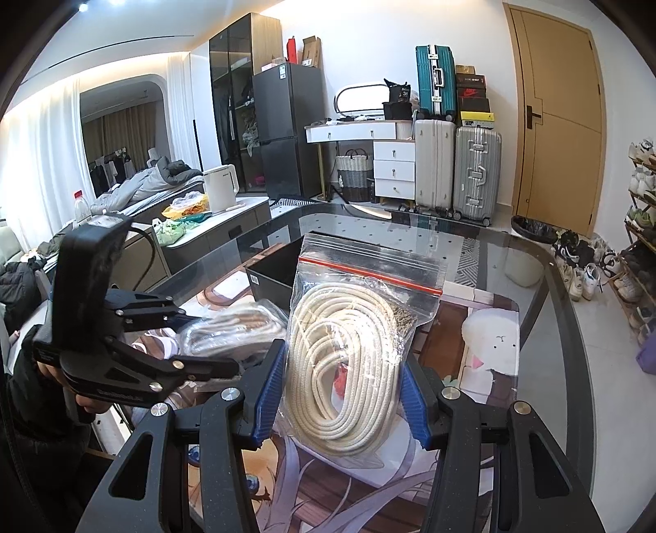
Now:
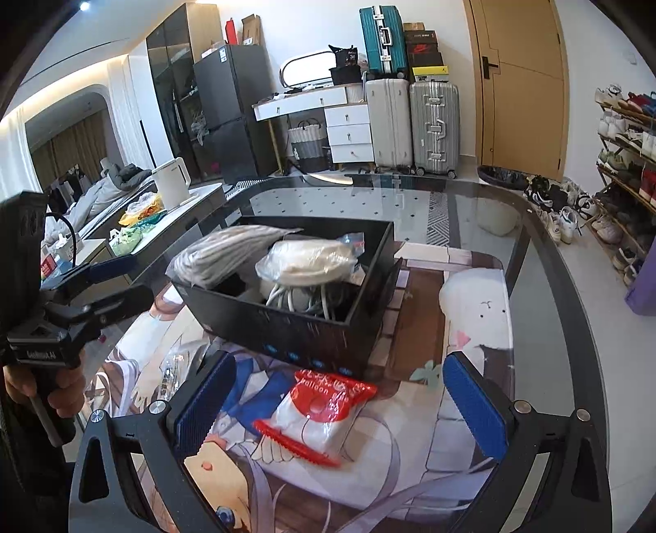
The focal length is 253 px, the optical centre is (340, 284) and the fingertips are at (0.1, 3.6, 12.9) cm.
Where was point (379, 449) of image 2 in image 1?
[399, 438]
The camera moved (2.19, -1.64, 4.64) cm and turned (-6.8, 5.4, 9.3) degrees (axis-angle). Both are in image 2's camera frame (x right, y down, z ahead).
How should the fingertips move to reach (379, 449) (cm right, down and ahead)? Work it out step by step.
Match in image 1: (399, 438)
Lens distortion: significant, but it mostly cancels in the depth
With the camera's turn undone = (399, 438) rotated by (6.8, -5.4, -9.3) degrees = (391, 388)
Disparity in y = 388 - 449 = -61 px
Pixels from centre = 388 - 284 = 104 px
Depth = (focal length * move down - pixels from centre * move ahead) / disparity = (253 * (-1.64) - 104 * 4.64) / (-61) = (-414.92 - 482.56) / (-61) = -897.48 / (-61) = 14.7 cm
Right of the camera: about 2.7 cm
Down from the camera: about 11.5 cm
Offset = (right, down, depth) - fingertips = (2.7, 11.5, 14.7) - (0.1, 3.6, 12.9) = (2.6, 7.9, 1.8) cm
If I closed now, would that point be between the fingertips? no
